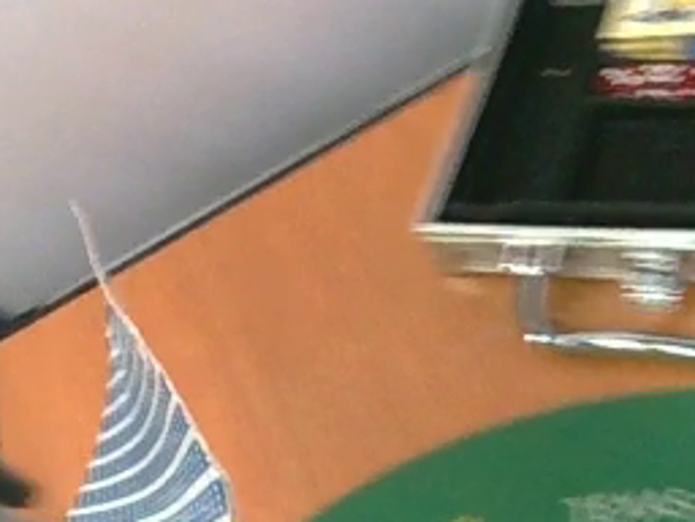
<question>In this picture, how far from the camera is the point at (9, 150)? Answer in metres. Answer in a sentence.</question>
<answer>From the look of it, the point at (9, 150) is 0.603 metres from the camera.</answer>
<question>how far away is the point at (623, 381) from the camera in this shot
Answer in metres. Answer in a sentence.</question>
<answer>Along the camera's viewing axis, the point at (623, 381) is 0.435 metres out.</answer>
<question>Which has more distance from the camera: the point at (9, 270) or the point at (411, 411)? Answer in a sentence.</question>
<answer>In terms of distance to the camera, between the point at (411, 411) and the point at (9, 270) the larger belongs to the point at (9, 270).</answer>
